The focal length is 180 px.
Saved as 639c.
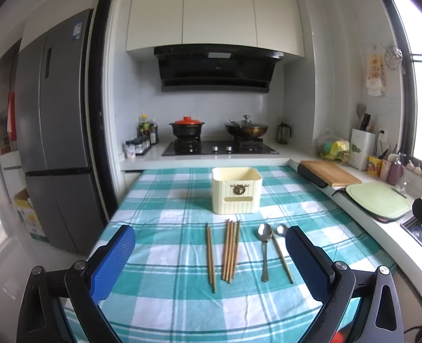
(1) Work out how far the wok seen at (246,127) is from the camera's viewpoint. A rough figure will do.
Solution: Depth: 1140 millimeters.
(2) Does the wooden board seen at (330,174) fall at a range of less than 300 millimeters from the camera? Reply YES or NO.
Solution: NO
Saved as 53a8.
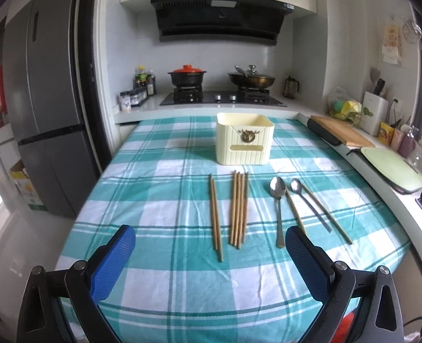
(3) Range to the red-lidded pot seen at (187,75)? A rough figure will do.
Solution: The red-lidded pot seen at (187,75) sits about 980 millimeters away.
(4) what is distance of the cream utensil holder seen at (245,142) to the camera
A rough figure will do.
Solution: Estimated at 493 millimeters.
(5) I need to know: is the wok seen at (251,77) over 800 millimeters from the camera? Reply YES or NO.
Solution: YES
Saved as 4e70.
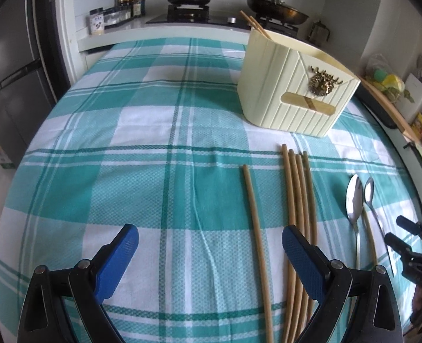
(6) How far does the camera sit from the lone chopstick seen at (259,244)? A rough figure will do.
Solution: That's 152 millimeters.
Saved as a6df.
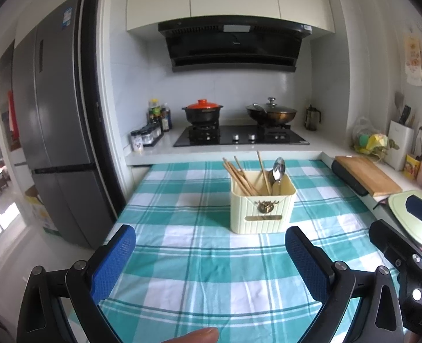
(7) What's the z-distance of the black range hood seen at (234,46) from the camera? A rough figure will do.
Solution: Somewhere near 950 millimeters.
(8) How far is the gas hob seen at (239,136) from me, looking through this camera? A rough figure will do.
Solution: 1032 millimeters, roughly.
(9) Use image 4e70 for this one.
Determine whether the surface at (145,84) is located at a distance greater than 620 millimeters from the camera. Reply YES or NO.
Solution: NO
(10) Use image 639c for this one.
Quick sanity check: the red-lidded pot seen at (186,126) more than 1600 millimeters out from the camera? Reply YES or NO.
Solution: NO
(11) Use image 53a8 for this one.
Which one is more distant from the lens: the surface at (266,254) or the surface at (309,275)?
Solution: It's the surface at (266,254).
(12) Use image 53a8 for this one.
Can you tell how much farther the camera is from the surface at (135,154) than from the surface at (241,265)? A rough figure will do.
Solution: Around 319 millimeters deeper.
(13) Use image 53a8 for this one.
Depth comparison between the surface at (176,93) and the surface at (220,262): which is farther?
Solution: The farther one is the surface at (176,93).
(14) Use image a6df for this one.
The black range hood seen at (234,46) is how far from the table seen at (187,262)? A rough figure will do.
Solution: About 1190 millimeters apart.
